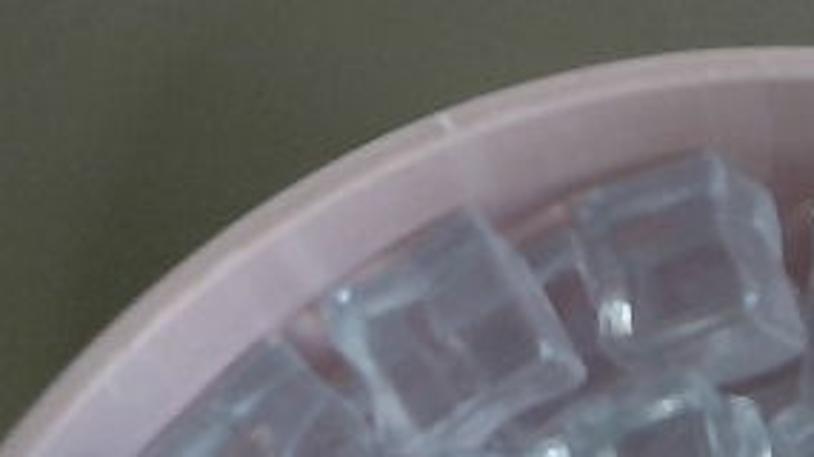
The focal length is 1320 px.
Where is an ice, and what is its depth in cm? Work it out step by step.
Location: (452, 338)
Edges: (366, 387), (538, 286)
Size in pixels = √((538 − 366)² + (387 − 286)²) = 199 px
True size ≈ 2.5 cm
Distance = focal length × true size / size in pixels = 1320 × 2.5 / 199 = 16.6 cm
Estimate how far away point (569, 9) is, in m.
0.243
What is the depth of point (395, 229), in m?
0.158
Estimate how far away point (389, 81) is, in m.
0.238
